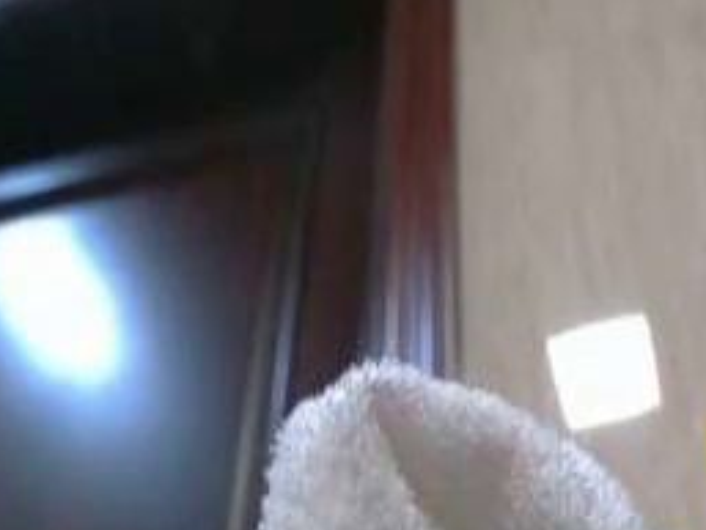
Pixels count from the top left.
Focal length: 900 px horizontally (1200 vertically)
<question>Are the camera and the surface at column 344, row 94 less than 50cm apart?</question>
<answer>No</answer>
<question>Give the depth of the surface at column 108, row 352 relative to the camera. Give it in cm. Digits only.</question>
<answer>95.6</answer>
<question>How far is it from the surface at column 81, row 377 over to the surface at column 108, row 352 in cm? Digits only.</question>
<answer>3.0</answer>
<question>Camera distance of the surface at column 81, row 446 in cm? Digits only.</question>
<answer>89.1</answer>
<question>The surface at column 81, row 377 is how far from the camera in cm? Digits only.</question>
<answer>94.9</answer>
<question>How far away does the surface at column 196, row 262 sit from the point where this was shot in cm? Digits only.</question>
<answer>98.4</answer>
<question>Checking: how far is the surface at column 111, row 438 from my camera right now in cm? Digits only.</question>
<answer>88.2</answer>
<question>please estimate depth for the surface at column 111, row 171
Give it in cm. Digits only.</question>
<answer>114.5</answer>
